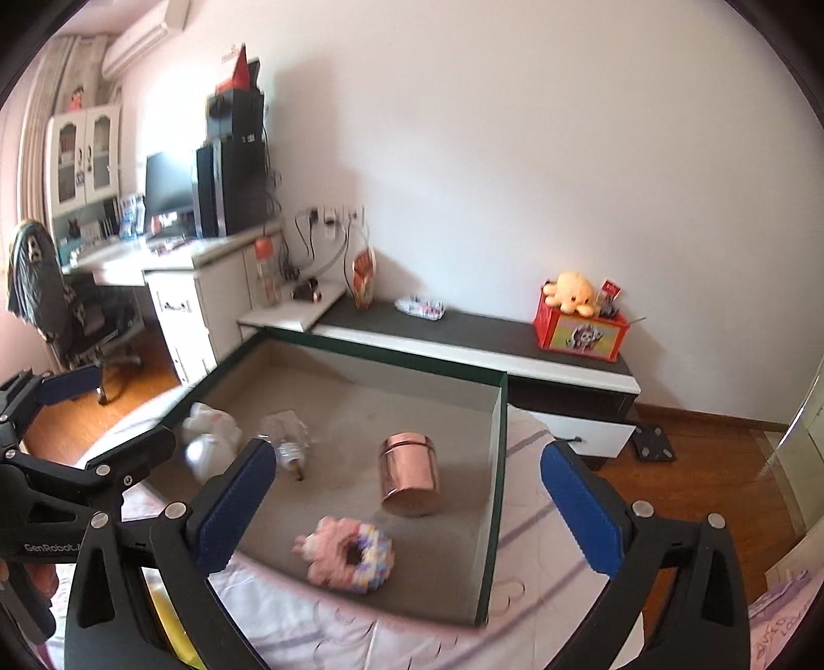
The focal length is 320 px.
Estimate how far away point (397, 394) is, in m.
0.345
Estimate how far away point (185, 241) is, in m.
0.959
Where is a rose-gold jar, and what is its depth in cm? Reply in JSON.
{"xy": [410, 487], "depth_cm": 20.0}
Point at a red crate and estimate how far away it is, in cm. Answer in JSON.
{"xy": [570, 333], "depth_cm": 100.9}
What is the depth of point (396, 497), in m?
0.205
